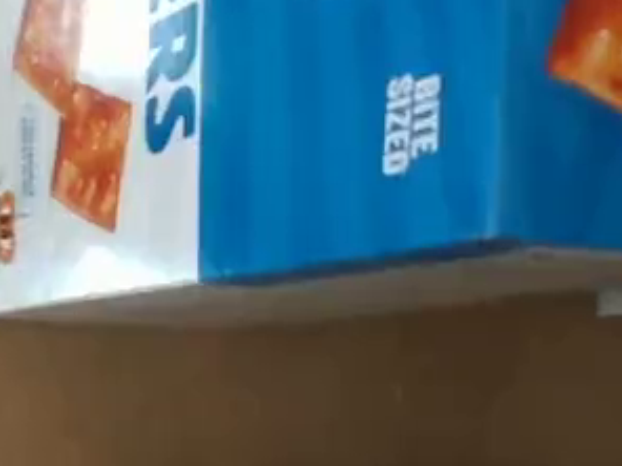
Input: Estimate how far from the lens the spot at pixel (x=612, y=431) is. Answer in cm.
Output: ~44.7 cm.
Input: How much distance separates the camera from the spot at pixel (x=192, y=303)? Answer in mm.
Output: ~264 mm.
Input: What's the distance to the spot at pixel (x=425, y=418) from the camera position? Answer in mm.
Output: ~405 mm.
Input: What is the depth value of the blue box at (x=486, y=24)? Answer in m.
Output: ~0.161 m.
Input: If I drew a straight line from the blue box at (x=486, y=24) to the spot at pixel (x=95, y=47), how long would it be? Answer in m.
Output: ~0.124 m.
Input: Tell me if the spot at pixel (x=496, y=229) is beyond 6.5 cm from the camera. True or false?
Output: True.
